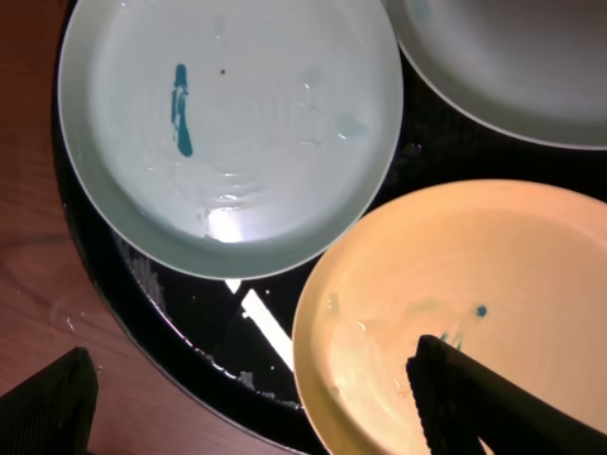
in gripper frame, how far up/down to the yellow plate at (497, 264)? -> The gripper should go 3.2 centimetres down.
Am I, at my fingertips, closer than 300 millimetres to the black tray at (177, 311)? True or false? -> True
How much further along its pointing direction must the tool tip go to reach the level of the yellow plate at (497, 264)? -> Roughly 10.8 centimetres.
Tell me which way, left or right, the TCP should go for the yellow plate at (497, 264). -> Hmm, right.
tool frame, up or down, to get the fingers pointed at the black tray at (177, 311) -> It's down.
